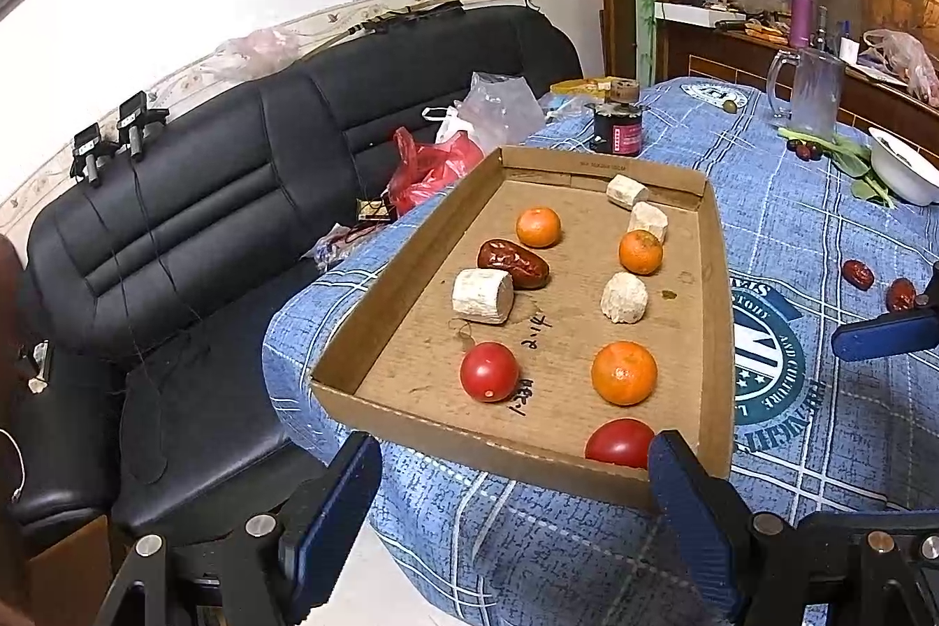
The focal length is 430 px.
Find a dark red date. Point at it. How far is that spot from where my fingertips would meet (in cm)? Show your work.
Where the fingertips would meet: at (514, 434), depth ≈ 13.1 cm
Dark red date: at (529, 272), depth ≈ 27.6 cm
Forward = object depth - fingertip depth = 27.6 - 13.1 = 14.5 cm
Right of the fingertips ≈ 0.9 cm
Down from the fingertips ≈ -6.7 cm
Total distance = √(forward² + right² + down²) = √(14.5² + 0.9² + (-6.7)²) = 16.0 cm
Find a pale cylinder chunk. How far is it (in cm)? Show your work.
Location: (483, 291)
Edge pixels: (483, 269), (483, 323)
Apparent size = 323 - 269 = 54 px
Real size ≈ 3.2 cm
Distance = focal length · real size / apparent size = 430 · 3.2 / 54 = 25.5 cm
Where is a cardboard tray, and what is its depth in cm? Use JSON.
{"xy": [386, 376], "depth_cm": 24.5}
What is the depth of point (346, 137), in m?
0.979
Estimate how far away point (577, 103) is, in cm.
106.4
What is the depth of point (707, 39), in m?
1.011
